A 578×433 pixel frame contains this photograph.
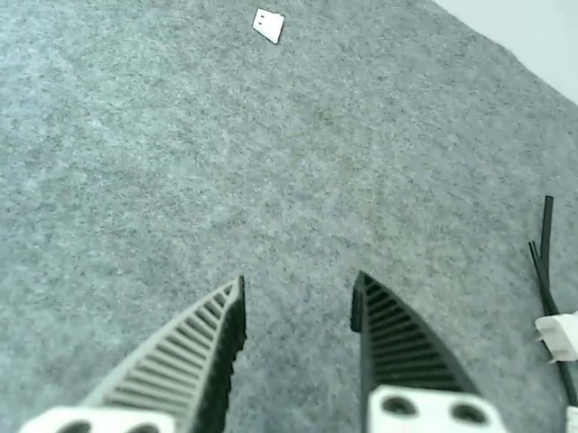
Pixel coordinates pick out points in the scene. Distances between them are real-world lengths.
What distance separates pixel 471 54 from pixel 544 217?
152 mm

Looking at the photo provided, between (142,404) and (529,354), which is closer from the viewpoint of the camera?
(142,404)

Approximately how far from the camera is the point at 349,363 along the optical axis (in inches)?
7.78

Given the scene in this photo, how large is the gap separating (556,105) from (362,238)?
234 mm

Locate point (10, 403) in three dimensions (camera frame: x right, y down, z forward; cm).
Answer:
(-10.7, 7.2, 15.7)

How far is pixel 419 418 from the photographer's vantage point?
0.072m

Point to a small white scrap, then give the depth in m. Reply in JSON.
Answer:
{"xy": [268, 24], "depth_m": 0.292}

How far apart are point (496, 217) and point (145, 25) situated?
0.845 ft

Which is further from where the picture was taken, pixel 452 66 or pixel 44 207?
pixel 452 66

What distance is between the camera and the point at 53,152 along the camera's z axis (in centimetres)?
20.8

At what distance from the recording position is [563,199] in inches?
11.38

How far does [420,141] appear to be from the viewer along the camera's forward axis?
0.278 meters

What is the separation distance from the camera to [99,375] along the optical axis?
0.170 metres

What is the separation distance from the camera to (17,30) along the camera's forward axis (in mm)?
236

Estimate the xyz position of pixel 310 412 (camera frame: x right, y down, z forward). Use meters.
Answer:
(0.010, 0.088, 0.183)

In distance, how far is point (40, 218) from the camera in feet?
0.627

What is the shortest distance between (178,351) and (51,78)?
0.203 meters

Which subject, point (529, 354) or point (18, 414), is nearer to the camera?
point (18, 414)
